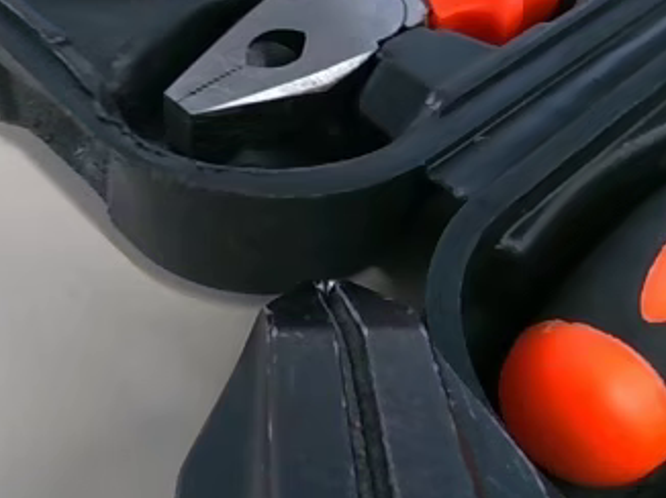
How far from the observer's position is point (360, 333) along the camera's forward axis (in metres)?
0.08

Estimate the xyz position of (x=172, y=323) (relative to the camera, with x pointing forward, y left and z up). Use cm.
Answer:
(11.8, 2.4, -1.1)

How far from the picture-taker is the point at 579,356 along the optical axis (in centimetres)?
9.3

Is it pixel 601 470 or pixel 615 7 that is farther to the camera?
pixel 615 7

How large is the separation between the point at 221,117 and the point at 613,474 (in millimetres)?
63

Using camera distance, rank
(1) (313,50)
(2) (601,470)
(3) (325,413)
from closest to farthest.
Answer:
1. (3) (325,413)
2. (2) (601,470)
3. (1) (313,50)

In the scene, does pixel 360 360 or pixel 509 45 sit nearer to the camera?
pixel 360 360

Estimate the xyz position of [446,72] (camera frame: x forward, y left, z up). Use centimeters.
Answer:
(11.0, -1.5, 2.4)

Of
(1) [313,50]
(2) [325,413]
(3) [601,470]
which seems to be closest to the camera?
(2) [325,413]

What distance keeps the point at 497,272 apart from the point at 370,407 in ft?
0.12

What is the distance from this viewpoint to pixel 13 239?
0.404 feet

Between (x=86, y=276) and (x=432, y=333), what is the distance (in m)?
0.06

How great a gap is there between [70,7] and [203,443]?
0.08 meters

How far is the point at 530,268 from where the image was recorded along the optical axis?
0.334ft

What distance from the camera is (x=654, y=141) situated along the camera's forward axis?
0.12 m

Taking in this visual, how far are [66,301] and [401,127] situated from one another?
0.181 ft

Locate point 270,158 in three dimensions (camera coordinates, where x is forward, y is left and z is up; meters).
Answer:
(0.111, 0.009, 0.013)

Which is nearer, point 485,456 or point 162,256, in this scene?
point 485,456

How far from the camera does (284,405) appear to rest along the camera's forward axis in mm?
66

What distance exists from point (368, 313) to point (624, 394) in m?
0.03

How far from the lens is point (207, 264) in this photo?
106mm

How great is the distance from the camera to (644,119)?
0.11m

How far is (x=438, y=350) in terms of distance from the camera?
3.17 inches
